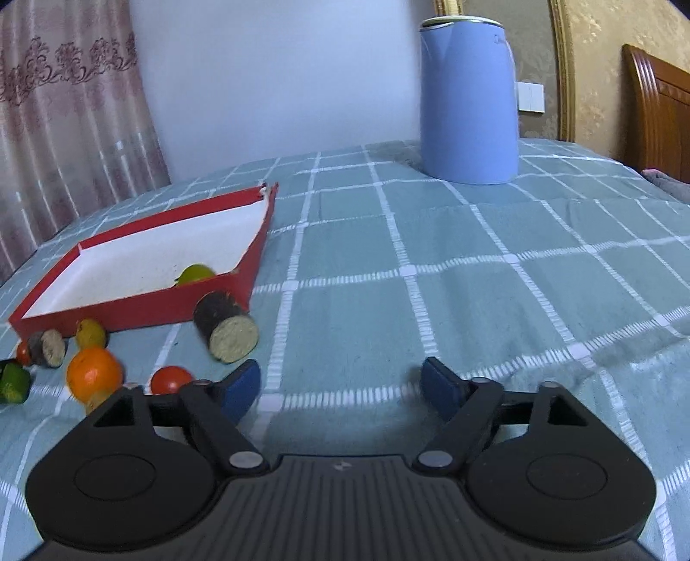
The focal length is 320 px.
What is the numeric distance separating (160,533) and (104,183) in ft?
4.63

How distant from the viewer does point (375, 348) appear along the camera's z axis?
18.2cm

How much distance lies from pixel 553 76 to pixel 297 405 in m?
1.03

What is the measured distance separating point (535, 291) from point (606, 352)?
0.07 meters

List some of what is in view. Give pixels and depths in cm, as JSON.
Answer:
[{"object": "blue kettle", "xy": [469, 102], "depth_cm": 32.5}]

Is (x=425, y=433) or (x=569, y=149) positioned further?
(x=569, y=149)

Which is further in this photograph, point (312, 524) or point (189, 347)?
point (189, 347)

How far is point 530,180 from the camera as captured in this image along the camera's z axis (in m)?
0.37

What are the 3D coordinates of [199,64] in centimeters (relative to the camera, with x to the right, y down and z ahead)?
(-55.2, -86.6, 94.3)

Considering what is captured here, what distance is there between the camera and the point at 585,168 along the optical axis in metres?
0.41

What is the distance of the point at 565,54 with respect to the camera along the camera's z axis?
55.7 cm

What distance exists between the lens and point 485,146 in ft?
1.15

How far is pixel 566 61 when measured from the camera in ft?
1.88

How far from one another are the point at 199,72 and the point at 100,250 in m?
1.00

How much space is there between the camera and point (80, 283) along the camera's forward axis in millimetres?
318

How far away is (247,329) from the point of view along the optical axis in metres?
0.19

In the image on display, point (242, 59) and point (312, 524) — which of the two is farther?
point (242, 59)

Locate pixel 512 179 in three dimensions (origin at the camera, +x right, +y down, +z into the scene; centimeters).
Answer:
(23.2, -14.7, 37.8)
